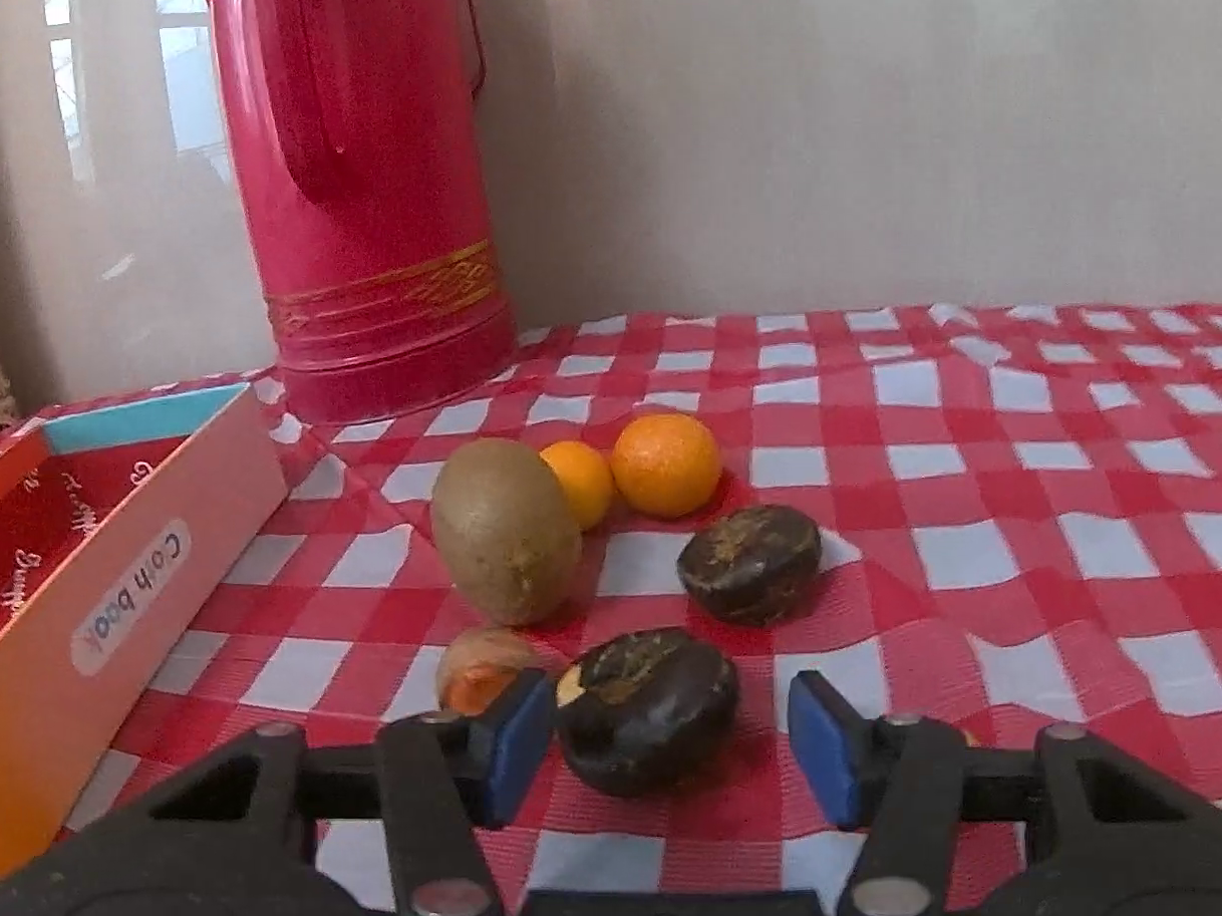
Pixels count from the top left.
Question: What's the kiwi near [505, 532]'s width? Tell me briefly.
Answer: For the kiwi near [505, 532], the width is 4.0 centimeters.

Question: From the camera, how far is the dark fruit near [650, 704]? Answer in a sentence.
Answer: The camera is separated from the dark fruit near [650, 704] by 15.9 centimeters.

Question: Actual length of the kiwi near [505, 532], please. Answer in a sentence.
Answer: The longest measurement of the kiwi near [505, 532] is around 5.8 centimeters.

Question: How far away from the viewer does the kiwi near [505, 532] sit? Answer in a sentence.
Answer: The photo places the kiwi near [505, 532] at a depth of 20.6 centimeters.

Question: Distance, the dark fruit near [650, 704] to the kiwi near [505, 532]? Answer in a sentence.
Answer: The vector from the dark fruit near [650, 704] to the kiwi near [505, 532] has a length of 7.3 centimeters.

